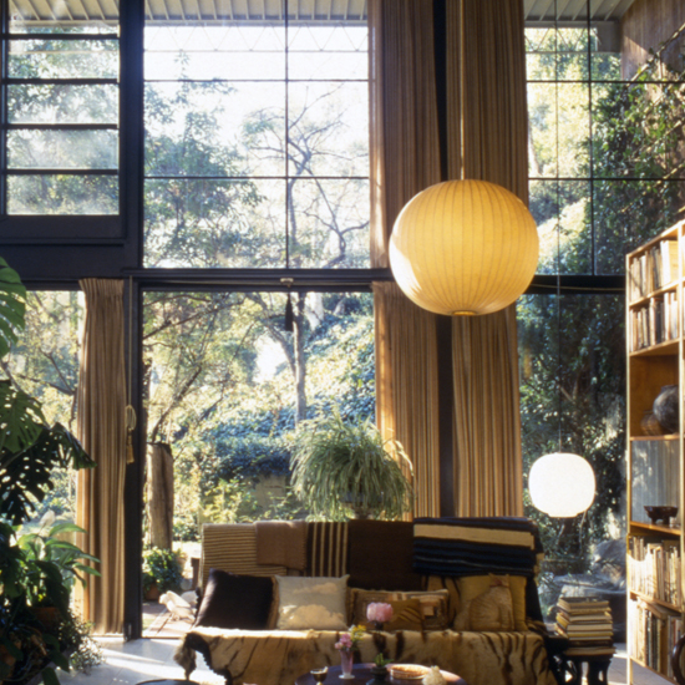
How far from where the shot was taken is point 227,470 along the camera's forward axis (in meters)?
9.32

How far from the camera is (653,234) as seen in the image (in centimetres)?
695

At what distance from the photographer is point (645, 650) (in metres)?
5.35

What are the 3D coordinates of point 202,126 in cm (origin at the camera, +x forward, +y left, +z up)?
(702, 108, 163)

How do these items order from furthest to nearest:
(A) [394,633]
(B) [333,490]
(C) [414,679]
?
1. (B) [333,490]
2. (A) [394,633]
3. (C) [414,679]

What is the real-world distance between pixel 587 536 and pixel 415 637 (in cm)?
237

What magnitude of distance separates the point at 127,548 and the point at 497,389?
2962 mm

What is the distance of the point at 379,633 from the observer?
13.6 ft

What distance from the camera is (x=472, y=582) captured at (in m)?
5.25

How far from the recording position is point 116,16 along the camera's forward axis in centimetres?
707

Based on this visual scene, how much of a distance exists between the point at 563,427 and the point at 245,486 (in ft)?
12.4

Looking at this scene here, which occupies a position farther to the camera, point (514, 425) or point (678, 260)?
point (514, 425)

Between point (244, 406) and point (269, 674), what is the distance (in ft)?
16.1

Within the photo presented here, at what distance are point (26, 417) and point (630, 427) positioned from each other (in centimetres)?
359

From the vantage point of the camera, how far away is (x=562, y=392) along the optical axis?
6.82m

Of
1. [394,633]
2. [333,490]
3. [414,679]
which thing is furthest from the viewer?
[333,490]

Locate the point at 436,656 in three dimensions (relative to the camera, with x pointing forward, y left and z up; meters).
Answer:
(4.69, -0.50, -1.66)

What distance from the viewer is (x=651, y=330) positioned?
5518 millimetres

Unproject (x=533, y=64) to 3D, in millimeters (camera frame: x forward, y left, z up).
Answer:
(7260, -1443, 2105)

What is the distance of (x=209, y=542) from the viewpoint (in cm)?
535

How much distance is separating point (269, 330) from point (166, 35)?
3.10 m

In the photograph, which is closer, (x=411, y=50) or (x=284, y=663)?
(x=284, y=663)

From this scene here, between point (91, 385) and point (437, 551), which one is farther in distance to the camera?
point (91, 385)
